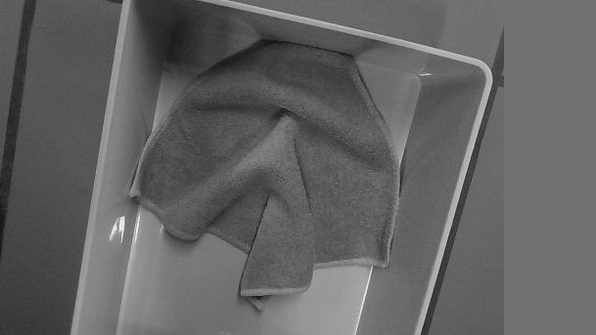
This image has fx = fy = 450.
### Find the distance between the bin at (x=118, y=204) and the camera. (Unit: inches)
13.8 inches

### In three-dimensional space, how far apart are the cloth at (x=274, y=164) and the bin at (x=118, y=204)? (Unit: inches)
5.0 inches

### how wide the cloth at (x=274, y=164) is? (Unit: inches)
8.5 inches

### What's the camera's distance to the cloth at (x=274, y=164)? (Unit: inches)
14.6 inches

